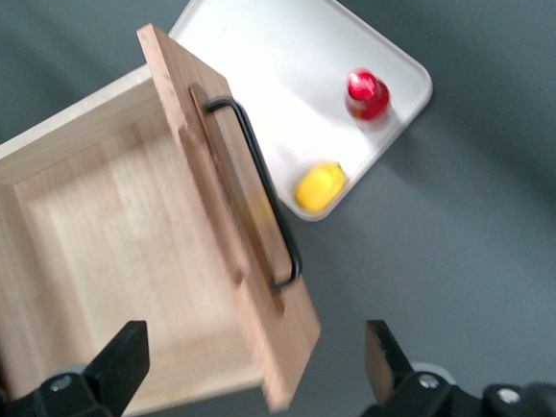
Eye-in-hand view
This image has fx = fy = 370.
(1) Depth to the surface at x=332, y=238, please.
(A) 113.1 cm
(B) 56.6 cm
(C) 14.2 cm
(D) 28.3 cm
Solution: B
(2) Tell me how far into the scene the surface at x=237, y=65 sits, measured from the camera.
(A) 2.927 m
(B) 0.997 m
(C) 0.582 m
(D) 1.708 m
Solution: C
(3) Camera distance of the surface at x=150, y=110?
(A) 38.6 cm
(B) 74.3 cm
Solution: A
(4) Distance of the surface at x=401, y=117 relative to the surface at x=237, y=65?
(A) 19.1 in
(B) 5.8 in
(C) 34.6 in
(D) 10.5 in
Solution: D
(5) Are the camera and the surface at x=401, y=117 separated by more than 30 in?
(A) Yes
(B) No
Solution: B
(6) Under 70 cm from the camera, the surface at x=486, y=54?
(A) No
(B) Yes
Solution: B
